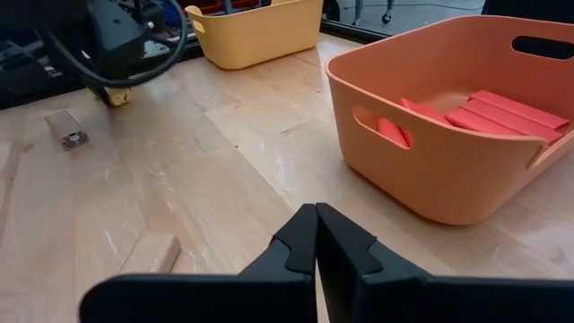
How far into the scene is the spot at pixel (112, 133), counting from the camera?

32.2 centimeters

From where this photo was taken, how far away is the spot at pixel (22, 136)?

33.4 centimeters

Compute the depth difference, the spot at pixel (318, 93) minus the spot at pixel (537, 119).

11.1 centimeters

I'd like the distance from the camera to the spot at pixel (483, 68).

28.6 centimeters

